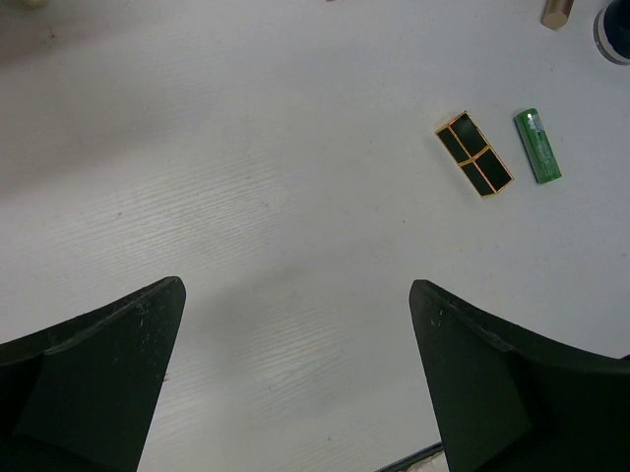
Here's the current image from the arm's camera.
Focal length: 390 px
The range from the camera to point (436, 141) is 13 inches.
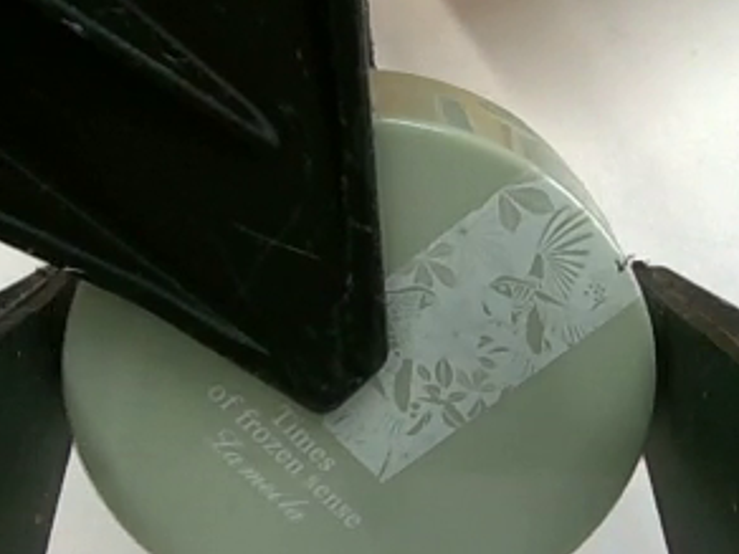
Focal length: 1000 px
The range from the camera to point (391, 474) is 5 inches.
